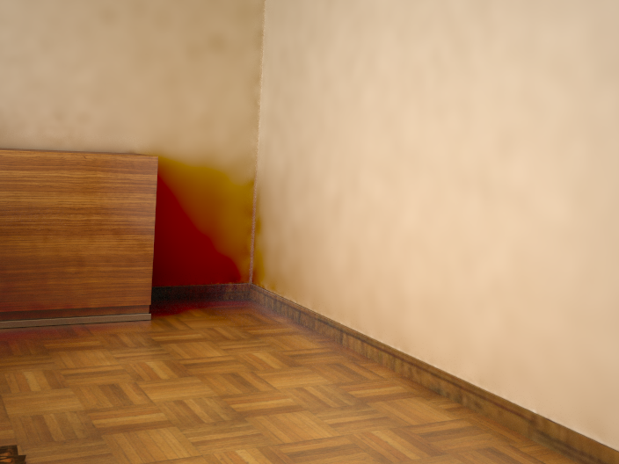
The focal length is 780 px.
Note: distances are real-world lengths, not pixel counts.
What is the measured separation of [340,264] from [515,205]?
131 centimetres

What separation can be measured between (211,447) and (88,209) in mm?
1847

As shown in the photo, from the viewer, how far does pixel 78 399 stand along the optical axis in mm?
2995

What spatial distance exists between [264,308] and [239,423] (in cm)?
191

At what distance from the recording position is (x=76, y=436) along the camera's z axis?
2644 mm

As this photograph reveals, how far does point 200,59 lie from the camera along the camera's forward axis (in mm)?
4683

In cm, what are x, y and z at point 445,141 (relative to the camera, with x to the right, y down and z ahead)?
(57, -38, 327)

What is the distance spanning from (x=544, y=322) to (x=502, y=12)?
46.0 inches

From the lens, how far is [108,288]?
4.16 m

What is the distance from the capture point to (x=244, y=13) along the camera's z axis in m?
4.78

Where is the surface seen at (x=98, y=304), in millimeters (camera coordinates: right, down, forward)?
(-1116, 381, 4148)

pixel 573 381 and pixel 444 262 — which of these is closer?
pixel 573 381

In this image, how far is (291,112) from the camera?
4.52 m

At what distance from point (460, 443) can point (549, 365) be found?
41 centimetres

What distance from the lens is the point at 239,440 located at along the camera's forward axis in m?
2.70

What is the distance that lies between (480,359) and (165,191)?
232cm

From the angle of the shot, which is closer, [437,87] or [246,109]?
[437,87]

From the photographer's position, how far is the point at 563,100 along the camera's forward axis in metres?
2.69

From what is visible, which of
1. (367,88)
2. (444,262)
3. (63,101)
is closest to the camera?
(444,262)

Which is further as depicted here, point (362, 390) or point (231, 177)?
point (231, 177)

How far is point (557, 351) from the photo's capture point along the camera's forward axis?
2757mm

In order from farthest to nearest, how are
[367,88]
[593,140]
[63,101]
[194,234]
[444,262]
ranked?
1. [194,234]
2. [63,101]
3. [367,88]
4. [444,262]
5. [593,140]

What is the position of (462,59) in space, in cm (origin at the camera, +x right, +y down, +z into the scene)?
(63, -71, 315)
